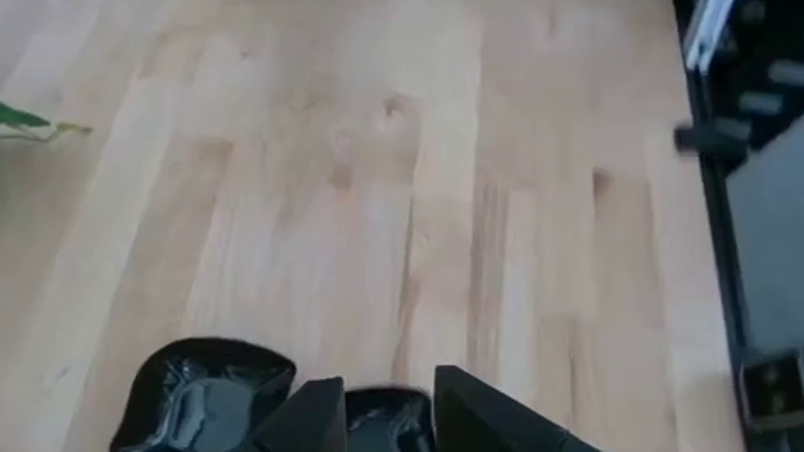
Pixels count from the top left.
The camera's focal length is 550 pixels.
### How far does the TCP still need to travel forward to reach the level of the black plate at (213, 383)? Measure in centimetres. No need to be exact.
~18 centimetres.

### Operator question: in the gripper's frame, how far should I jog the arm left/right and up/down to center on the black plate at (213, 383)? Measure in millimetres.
Left: 80 millimetres, down: 104 millimetres.

